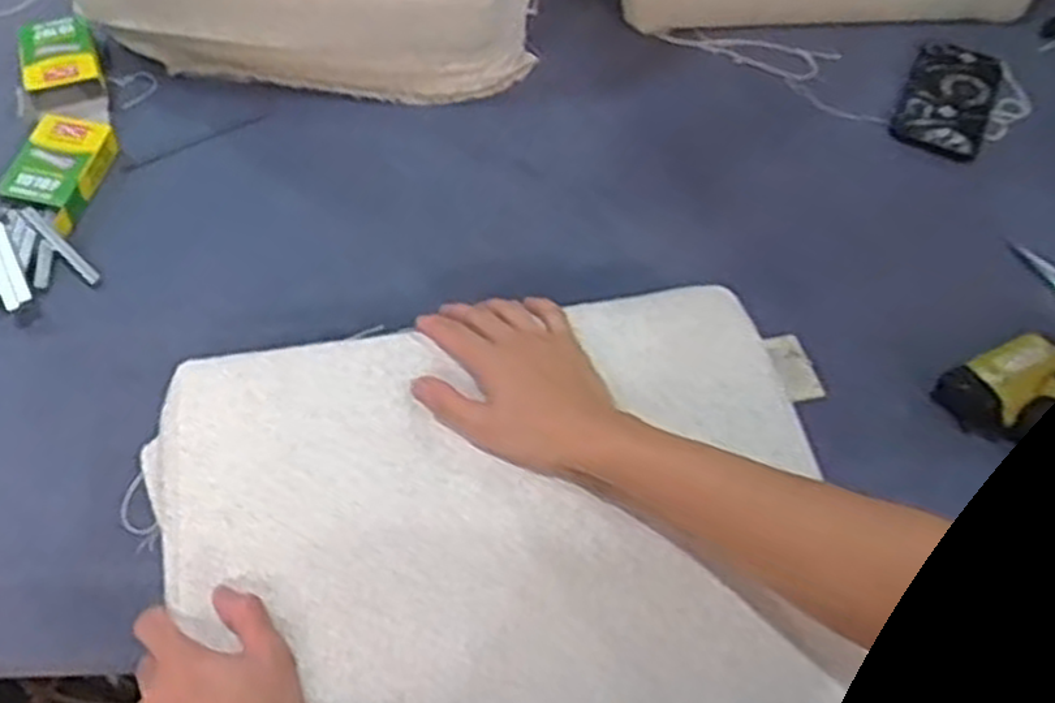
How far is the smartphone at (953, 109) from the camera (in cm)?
99.2
